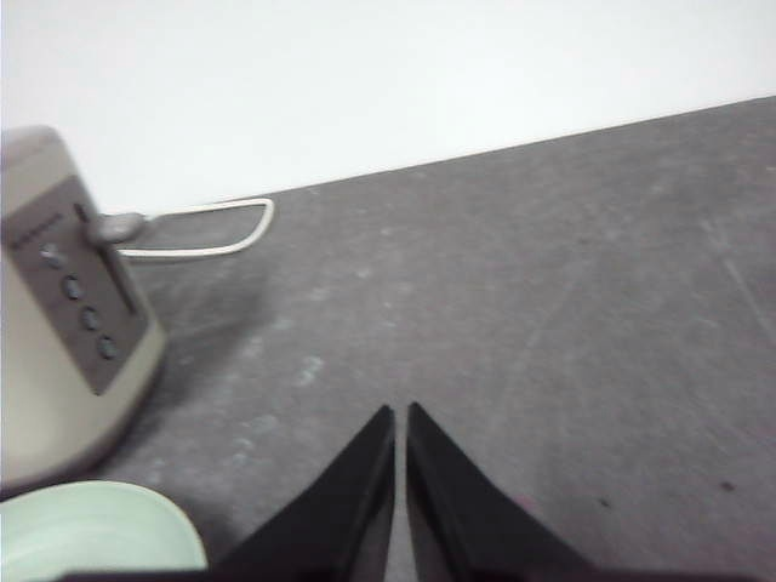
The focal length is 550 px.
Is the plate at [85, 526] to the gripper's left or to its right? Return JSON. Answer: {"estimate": "left"}
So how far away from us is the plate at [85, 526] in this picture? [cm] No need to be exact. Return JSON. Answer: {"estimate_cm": 28}
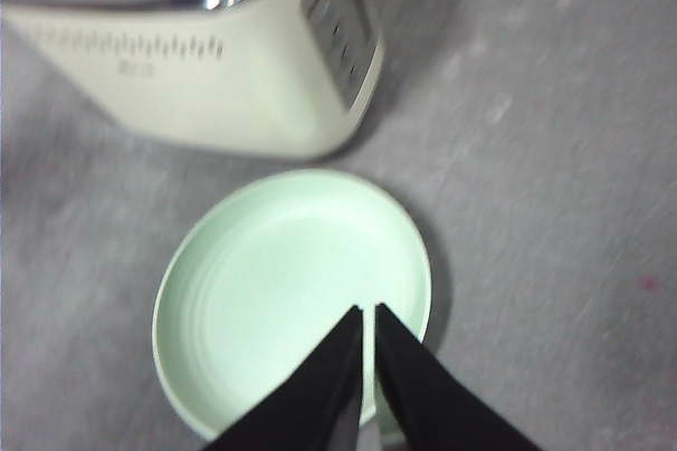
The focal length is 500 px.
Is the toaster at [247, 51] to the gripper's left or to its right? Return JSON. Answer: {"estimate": "left"}
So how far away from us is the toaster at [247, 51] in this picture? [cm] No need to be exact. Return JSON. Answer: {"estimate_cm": 31}
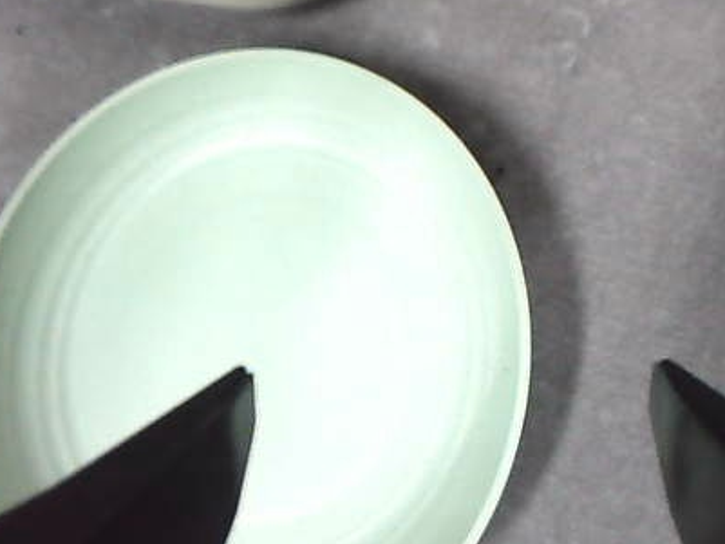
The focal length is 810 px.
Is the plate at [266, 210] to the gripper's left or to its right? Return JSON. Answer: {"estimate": "left"}
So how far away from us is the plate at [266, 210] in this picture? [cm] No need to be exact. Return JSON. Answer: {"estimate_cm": 29}
